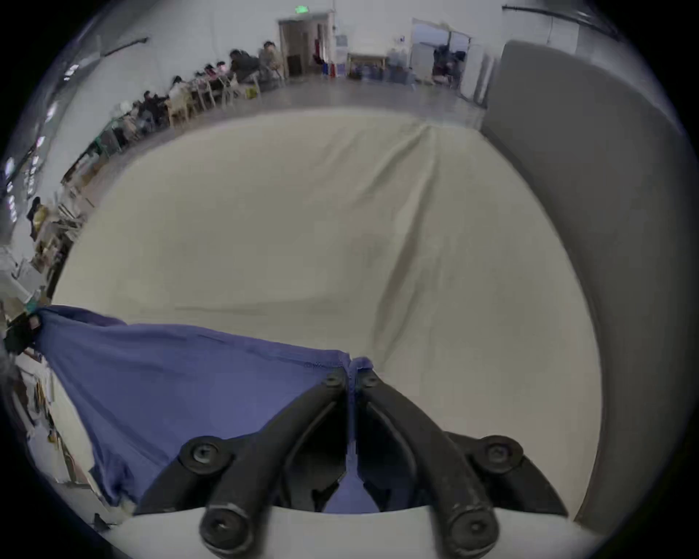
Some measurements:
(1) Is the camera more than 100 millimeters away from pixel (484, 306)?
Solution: yes
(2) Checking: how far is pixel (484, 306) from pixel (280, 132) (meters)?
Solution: 0.712 meters
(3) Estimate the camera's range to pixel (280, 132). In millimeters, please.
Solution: 528 millimeters
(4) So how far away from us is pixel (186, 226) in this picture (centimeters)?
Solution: 33.4 centimeters
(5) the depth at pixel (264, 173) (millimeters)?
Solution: 404 millimeters
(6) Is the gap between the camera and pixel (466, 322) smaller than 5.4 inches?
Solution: no
